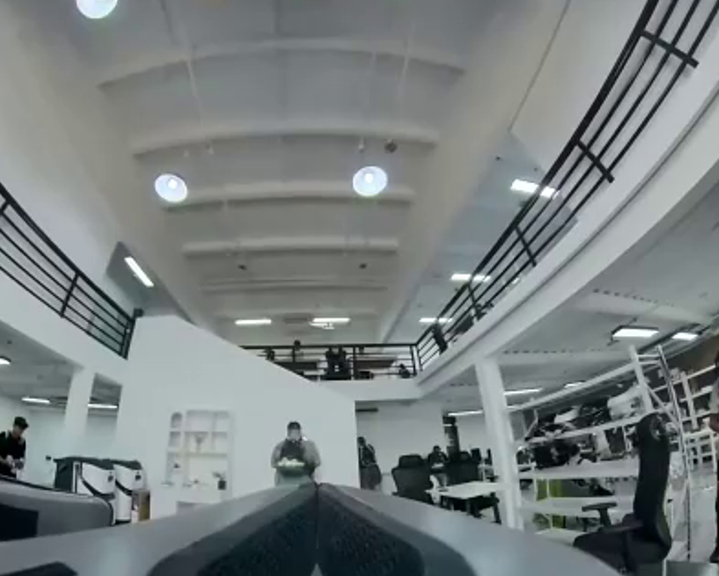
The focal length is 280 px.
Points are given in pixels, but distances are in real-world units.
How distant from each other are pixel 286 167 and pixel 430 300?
6.077 meters

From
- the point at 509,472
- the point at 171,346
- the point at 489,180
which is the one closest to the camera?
the point at 509,472

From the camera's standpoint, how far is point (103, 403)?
16.571ft

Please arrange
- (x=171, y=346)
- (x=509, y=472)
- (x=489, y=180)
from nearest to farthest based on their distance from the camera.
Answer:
(x=509, y=472) → (x=171, y=346) → (x=489, y=180)

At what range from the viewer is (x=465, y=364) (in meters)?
4.429

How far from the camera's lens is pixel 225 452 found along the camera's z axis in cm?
336.4

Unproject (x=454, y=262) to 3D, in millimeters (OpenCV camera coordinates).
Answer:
(2699, -777, 8042)

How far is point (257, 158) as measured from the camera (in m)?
5.359

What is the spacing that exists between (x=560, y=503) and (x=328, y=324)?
7.928m

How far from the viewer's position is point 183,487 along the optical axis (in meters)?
2.721

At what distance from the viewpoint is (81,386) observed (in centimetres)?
281.7

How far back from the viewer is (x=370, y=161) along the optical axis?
5801 millimetres

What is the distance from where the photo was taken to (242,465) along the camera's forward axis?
333.0cm

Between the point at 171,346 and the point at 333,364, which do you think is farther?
the point at 333,364

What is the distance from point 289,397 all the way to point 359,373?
2.520 meters

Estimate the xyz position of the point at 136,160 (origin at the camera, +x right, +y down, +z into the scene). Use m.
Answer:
(-4.392, -2.898, 4.687)

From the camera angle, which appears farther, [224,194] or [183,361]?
[224,194]

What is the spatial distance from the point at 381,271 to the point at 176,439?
664.1cm

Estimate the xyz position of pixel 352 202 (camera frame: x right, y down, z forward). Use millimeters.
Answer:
(-147, -1975, 6517)

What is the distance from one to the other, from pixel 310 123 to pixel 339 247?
3.124 metres

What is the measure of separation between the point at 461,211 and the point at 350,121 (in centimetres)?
257.4

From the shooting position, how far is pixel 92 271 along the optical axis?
3.671m

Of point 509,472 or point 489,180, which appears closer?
point 509,472
